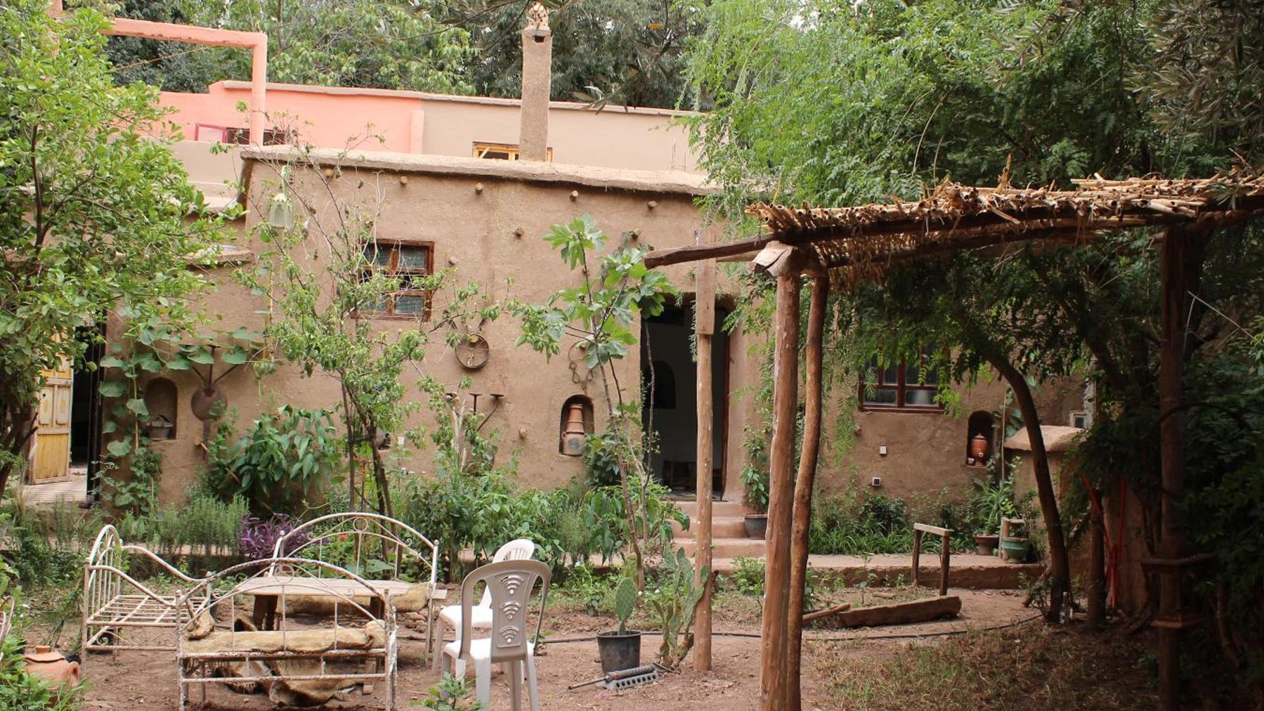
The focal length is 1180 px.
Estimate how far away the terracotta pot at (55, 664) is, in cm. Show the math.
Edges: (23, 658), (81, 675)
True span ≈ 32.4 cm
Apparent span = √((81 - 23)² + (675 - 658)²) = 60 px
Depth = focal length × true span / apparent span = 1180 × 32.4 / 60 = 637.2 cm
